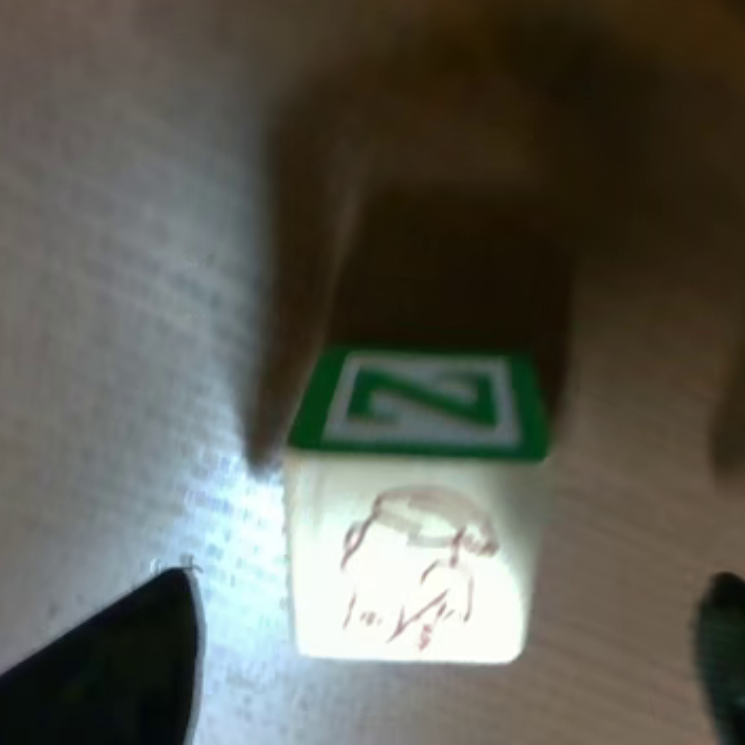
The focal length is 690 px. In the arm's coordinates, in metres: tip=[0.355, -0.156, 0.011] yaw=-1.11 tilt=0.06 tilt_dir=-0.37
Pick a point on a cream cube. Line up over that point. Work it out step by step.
Cream cube: at (418, 439)
Where the gripper would land: (443, 608)
Error right in the image ≈ -0.003 m
Error up in the image ≈ 0.030 m
Image right, in the arm's axes = (cos(yaw), sin(yaw)) = (cos(-1.11), sin(-1.11)) = (0.445, -0.896)
Image up, in the arm's axes = (-sin(yaw), cos(yaw)) = (0.896, 0.445)
Move = error right · image right + error up · image up = -0.003 · (0.445, -0.896) + 0.030 · (0.896, 0.445) = (0.026, 0.016) m
Goal = tip + move = (0.355, -0.156) + (0.026, 0.016) = (0.381, -0.140) m
Distance to move = √(0.026² + 0.016²) = 0.031 m
Lined up already (within 0.02 m)? 0.031 ≥ 0.02, so no
